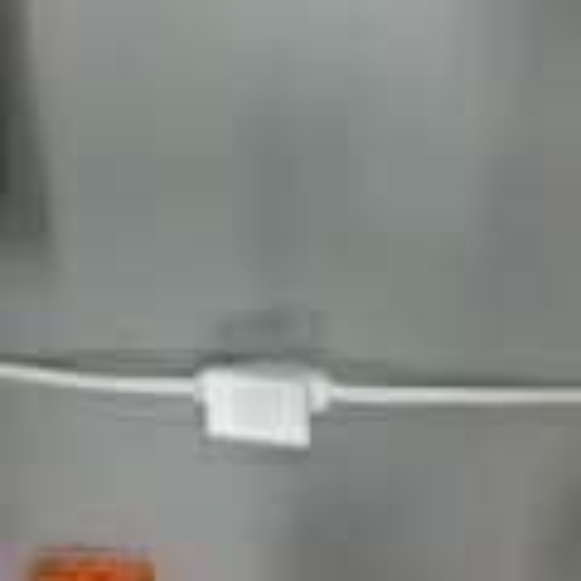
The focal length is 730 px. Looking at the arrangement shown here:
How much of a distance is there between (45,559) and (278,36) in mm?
271

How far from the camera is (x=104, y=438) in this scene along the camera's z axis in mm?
341

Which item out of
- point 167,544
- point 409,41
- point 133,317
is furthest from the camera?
point 167,544

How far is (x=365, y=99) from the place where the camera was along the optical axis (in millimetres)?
282

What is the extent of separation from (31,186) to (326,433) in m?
0.16

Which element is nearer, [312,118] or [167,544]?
[312,118]

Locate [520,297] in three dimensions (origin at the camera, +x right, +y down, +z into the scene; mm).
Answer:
(87, -7, 309)

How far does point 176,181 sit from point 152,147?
0.02 meters

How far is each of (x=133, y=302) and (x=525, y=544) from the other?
21.4 cm

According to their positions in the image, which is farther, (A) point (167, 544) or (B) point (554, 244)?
(A) point (167, 544)

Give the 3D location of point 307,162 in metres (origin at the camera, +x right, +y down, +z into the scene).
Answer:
(-0.003, -0.060, 0.291)

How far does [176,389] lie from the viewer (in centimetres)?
31.8

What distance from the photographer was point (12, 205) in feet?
0.99

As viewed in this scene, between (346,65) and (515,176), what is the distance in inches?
3.13

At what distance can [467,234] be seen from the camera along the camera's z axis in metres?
0.30

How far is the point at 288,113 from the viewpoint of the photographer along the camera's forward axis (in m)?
0.28

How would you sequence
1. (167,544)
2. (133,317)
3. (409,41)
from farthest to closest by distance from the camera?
(167,544) > (133,317) > (409,41)

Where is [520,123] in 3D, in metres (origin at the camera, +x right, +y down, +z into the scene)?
(0.079, -0.073, 0.285)

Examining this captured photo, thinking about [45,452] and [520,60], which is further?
[45,452]

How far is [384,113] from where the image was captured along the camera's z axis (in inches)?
11.19

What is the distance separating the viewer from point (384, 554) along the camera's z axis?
358 millimetres

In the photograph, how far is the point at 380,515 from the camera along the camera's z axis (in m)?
0.35

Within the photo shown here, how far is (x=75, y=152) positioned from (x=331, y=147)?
0.333ft
